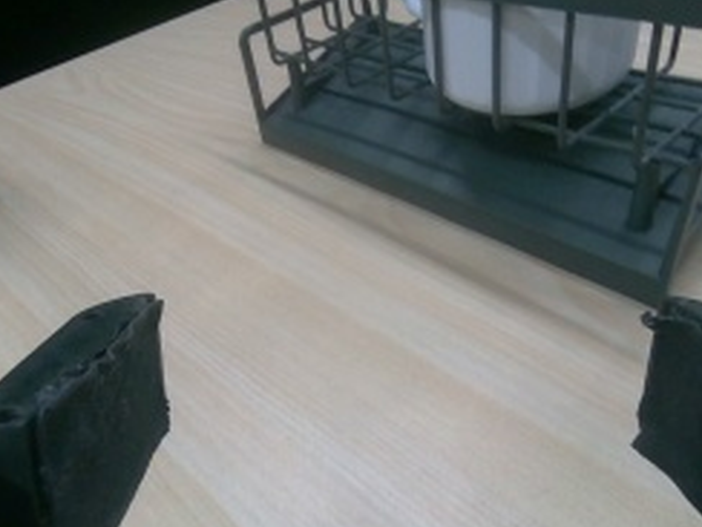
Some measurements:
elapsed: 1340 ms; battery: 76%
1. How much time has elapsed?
1340 ms
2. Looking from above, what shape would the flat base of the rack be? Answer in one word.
Rectangular
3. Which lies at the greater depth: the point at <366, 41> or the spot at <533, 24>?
point at <366, 41>
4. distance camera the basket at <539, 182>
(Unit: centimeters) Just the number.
25.5
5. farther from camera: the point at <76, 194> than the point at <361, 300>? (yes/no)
Yes
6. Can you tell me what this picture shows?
A dark wire rack with a white, rounded container in it stands on a pale wood-grain surface, with two dark gripper fingers in the foreground.
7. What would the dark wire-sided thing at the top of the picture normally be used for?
It is normally used for holding dishes while they drain and dry.
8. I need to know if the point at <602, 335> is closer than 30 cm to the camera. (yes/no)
Yes
